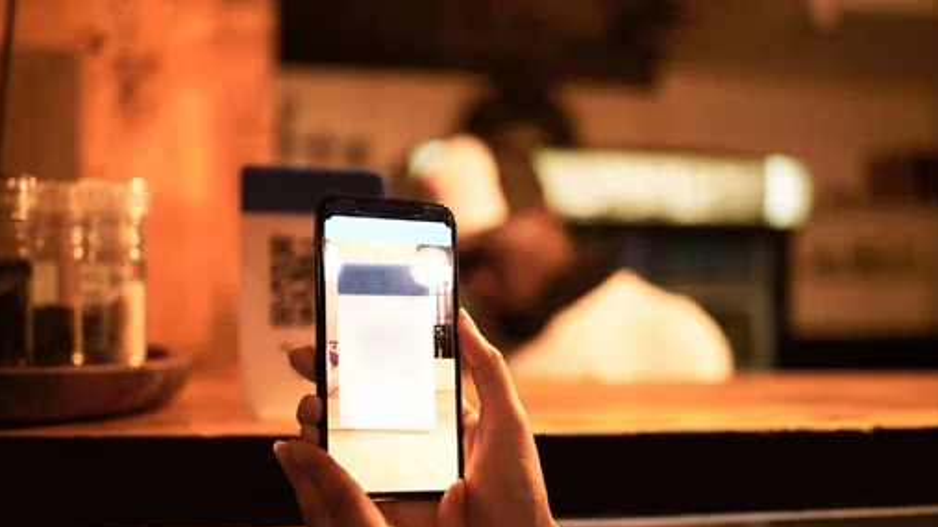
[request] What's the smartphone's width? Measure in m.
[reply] About 0.072 m.
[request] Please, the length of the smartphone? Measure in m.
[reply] About 0.156 m.
